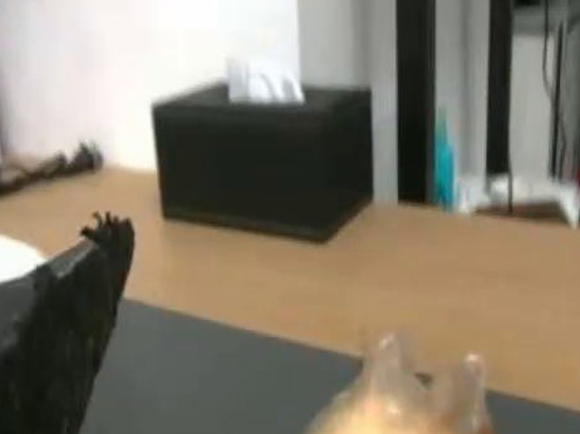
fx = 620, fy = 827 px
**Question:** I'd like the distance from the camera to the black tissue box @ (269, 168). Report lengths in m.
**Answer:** approx. 0.597 m

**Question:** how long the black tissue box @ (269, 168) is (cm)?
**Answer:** approx. 22.7 cm

